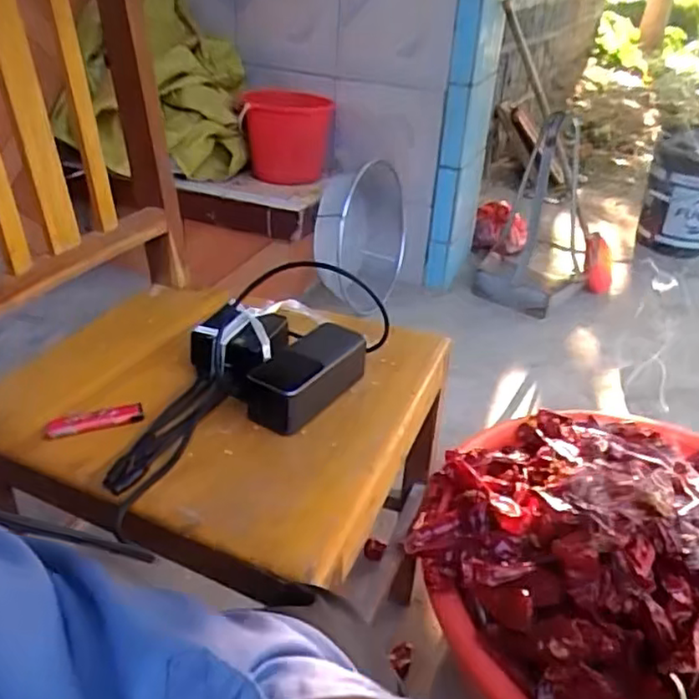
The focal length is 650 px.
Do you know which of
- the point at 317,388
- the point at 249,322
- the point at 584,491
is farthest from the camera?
the point at 584,491

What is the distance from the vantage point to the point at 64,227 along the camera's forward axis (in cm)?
66.4

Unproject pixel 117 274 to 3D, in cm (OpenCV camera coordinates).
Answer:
(-59.5, -19.3, 167.8)

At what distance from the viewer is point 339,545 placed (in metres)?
0.482

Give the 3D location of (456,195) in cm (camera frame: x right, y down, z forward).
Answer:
(28.4, -41.1, 170.3)

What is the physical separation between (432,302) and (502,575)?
1172 mm

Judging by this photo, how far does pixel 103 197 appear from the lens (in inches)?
28.52

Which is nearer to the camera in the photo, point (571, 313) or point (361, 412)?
point (361, 412)

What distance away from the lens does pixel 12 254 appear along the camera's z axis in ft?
2.012

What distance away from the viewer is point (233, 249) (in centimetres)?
161.1

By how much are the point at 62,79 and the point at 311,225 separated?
87.6 centimetres

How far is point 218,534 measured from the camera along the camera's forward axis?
1.614ft

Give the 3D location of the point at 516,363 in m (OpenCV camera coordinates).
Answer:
(0.414, 0.034, 1.594)

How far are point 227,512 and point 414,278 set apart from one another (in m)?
1.385

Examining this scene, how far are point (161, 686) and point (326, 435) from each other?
325 mm

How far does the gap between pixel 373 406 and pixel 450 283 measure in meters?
1.245

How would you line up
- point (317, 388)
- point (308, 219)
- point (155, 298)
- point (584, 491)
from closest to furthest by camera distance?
point (317, 388) < point (584, 491) < point (155, 298) < point (308, 219)

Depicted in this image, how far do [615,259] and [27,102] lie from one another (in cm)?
188.7

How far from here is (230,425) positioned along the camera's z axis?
0.598 metres

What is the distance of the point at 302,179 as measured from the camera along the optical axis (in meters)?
1.694

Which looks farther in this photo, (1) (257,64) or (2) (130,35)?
(1) (257,64)

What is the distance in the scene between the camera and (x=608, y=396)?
1448 mm
